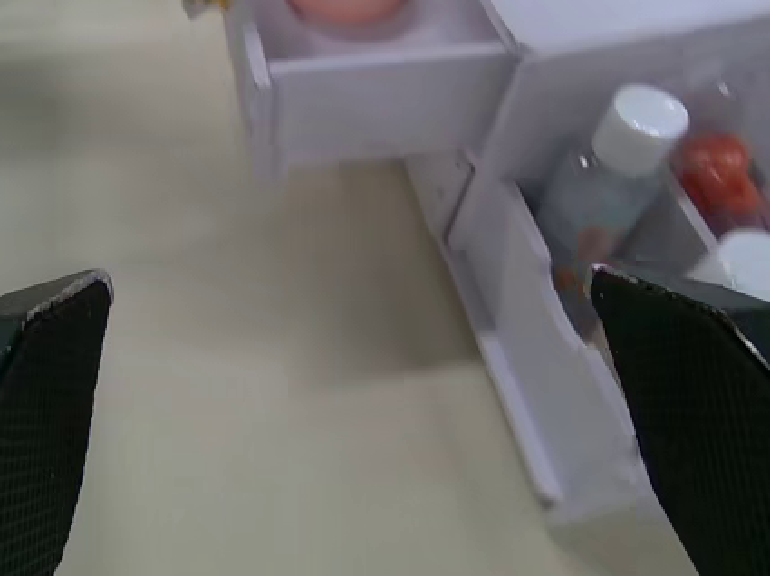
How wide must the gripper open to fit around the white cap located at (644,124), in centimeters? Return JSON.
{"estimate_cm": 2.2}

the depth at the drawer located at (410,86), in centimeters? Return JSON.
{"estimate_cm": 23.1}

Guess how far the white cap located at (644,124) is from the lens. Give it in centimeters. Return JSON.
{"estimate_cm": 21.6}

